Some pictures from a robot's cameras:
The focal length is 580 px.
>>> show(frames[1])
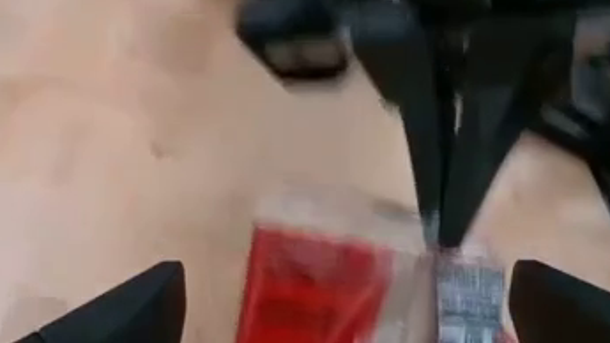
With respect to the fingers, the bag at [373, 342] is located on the right.
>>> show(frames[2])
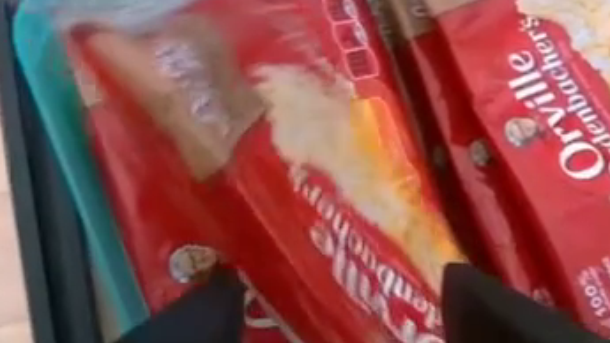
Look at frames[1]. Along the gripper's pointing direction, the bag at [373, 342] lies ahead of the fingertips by 5.6 cm.
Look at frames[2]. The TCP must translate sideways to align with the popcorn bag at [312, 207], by 0.6 cm to the left.
